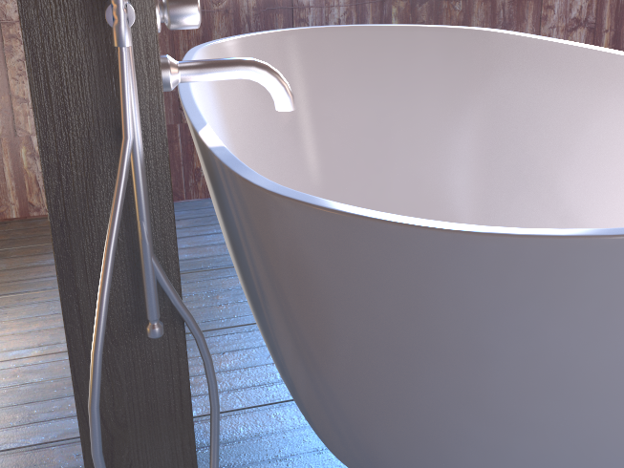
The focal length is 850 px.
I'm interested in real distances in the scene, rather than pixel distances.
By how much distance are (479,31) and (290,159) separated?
2.36 ft

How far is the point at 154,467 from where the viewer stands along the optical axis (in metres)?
1.51

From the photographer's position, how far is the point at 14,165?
9.93 feet

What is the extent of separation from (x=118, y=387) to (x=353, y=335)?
0.46m

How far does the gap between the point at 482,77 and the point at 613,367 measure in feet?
5.41

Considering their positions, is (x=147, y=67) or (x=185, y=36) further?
(x=185, y=36)

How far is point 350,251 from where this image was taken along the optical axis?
1.10 meters

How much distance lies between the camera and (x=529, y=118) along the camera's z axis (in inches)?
96.4

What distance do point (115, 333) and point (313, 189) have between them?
4.54ft

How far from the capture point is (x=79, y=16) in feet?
4.01

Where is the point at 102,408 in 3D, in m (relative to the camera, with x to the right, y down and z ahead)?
(-0.35, 0.29, 1.44)

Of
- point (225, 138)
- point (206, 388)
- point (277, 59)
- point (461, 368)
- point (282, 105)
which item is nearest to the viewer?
point (461, 368)

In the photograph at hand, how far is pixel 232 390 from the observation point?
1926mm

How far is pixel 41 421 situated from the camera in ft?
6.03

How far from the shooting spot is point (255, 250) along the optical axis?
1.33 meters

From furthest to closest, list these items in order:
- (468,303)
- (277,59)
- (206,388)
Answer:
(277,59) → (206,388) → (468,303)

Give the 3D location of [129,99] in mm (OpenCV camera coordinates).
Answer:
(-256, -189, 1196)

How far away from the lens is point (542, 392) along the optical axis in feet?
3.77

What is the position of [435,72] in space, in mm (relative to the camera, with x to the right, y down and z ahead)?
(399, -524, 2718)

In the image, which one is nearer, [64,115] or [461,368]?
[461,368]

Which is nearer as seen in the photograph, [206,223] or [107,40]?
[107,40]

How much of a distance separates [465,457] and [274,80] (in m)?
0.68

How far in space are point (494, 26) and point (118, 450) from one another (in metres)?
2.38
